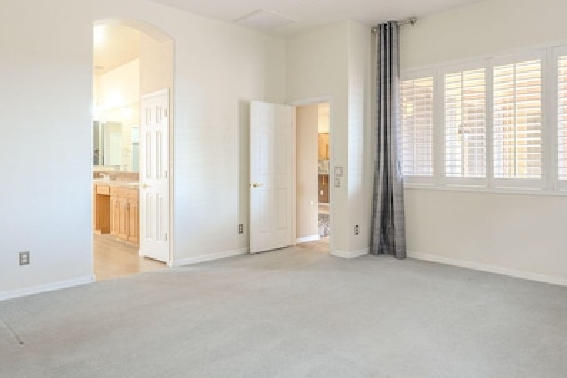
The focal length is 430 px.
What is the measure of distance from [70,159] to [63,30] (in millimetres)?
1255

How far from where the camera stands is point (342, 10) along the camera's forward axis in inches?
197

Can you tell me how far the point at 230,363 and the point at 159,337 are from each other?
0.68 meters

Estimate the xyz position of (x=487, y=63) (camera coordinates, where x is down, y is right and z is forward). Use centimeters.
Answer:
(-141, 228, 469)

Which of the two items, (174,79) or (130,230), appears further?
(130,230)

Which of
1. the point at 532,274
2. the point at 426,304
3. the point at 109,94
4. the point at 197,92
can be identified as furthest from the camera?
the point at 109,94

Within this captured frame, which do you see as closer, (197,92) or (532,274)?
(532,274)

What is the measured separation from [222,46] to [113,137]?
3.85m

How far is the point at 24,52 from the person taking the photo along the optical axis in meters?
3.95

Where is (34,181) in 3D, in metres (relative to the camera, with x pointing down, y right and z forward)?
(-0.07, -2.33, 4.06)

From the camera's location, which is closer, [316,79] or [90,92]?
[90,92]

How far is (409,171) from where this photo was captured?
543 centimetres

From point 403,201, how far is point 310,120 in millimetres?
2219

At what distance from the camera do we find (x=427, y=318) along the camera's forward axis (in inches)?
132

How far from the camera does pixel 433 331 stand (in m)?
3.11

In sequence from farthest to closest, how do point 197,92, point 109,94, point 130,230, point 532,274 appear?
point 109,94, point 130,230, point 197,92, point 532,274

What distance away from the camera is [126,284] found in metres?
4.41

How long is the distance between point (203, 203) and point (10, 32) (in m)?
2.64

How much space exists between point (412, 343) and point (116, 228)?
5.53m

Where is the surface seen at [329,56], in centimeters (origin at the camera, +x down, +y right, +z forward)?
(-177, 61, 563)

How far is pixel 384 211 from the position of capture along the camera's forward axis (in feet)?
18.3

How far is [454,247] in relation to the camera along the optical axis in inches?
199

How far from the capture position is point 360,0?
15.4ft
